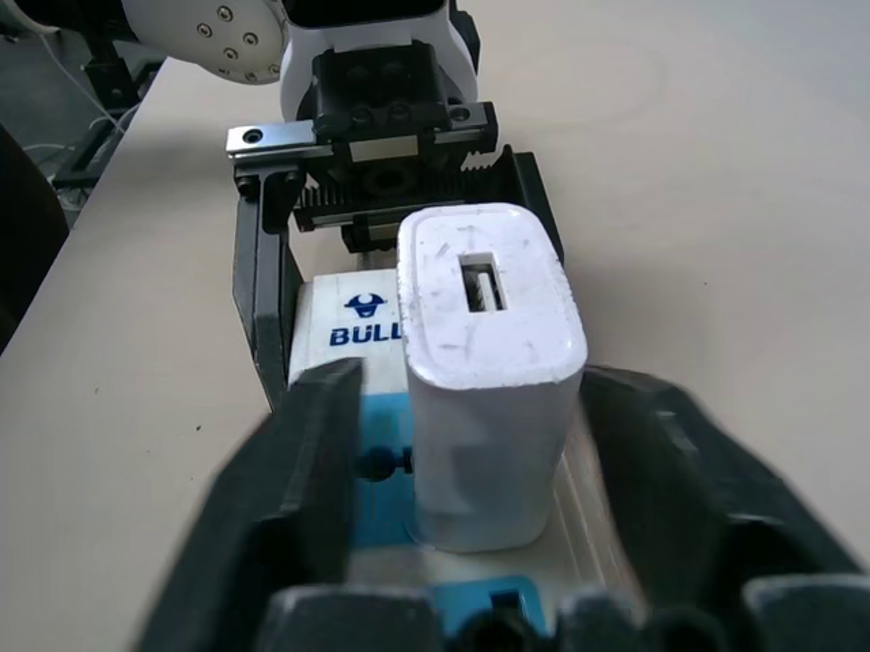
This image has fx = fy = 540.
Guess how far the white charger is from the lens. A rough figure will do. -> Around 8 centimeters
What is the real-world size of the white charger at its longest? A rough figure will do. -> Around 7 centimeters
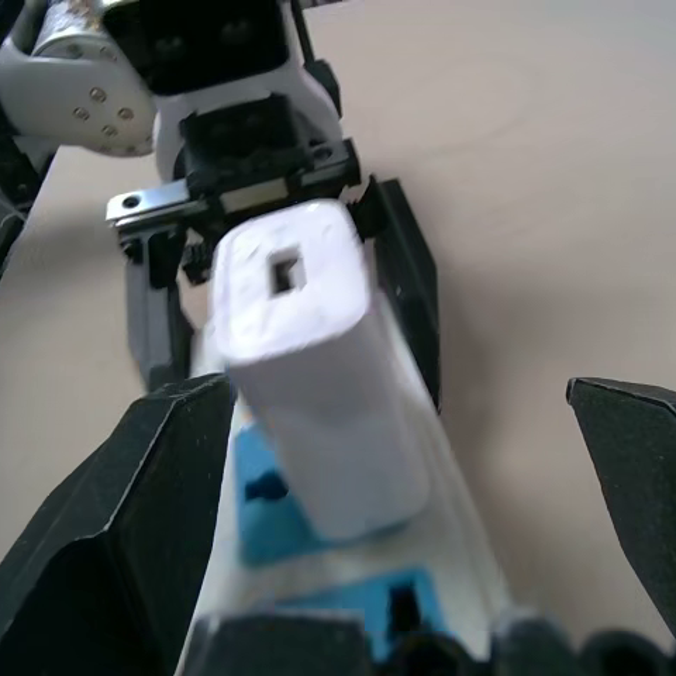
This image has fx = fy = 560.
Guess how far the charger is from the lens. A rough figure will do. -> Around 9 centimeters
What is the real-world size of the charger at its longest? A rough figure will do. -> Around 7 centimeters
